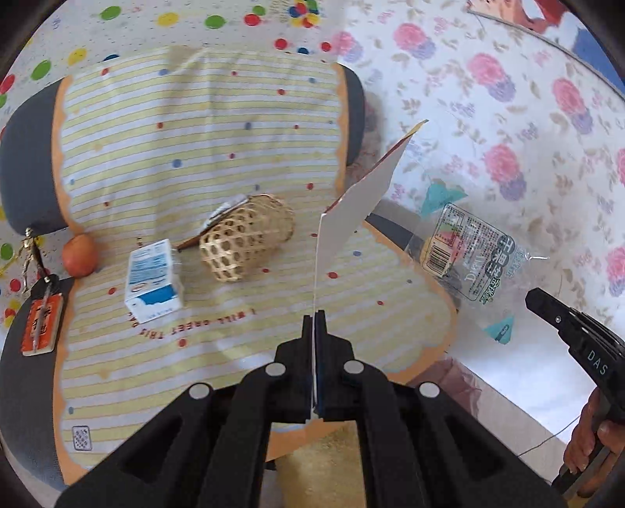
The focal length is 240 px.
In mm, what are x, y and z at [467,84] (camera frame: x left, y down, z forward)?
(-421, -486, 410)

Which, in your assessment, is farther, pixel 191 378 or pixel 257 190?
pixel 257 190

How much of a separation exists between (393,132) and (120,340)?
817 millimetres

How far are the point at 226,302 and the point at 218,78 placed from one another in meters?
0.358

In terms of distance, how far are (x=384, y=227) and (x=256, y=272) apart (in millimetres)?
292

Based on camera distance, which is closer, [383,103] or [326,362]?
[326,362]

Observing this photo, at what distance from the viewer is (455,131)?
0.507 metres

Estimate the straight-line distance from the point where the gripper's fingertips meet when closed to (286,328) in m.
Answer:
0.138

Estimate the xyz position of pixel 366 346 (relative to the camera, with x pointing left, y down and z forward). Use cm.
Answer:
(-6.4, 9.6, 26.3)

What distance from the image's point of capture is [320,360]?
88 mm

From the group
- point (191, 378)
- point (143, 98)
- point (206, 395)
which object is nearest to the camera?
point (206, 395)

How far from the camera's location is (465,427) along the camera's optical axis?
46 millimetres

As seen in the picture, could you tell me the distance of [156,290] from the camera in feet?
0.720

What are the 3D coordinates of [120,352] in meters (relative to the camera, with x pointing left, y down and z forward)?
(0.217, 0.101, 0.194)

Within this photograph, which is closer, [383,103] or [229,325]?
[229,325]

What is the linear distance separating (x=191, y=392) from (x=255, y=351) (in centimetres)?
17.3

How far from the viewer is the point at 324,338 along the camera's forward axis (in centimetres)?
10.1

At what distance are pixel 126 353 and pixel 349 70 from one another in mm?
663

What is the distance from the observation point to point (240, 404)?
2.41 inches

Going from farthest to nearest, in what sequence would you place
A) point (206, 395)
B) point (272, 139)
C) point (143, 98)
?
point (272, 139)
point (143, 98)
point (206, 395)

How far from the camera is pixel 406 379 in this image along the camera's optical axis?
259 mm

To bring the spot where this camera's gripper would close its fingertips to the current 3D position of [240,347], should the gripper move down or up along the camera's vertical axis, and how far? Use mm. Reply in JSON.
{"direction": "down", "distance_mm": 50}

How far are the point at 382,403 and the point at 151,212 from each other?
0.413m

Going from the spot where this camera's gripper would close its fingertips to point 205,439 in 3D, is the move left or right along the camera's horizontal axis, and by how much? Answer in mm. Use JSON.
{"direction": "left", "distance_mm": 29}

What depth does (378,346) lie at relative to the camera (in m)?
0.266

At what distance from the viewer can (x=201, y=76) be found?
269 mm

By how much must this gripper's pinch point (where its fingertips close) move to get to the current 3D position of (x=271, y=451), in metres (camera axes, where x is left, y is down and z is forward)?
(0.037, 0.138, 0.040)
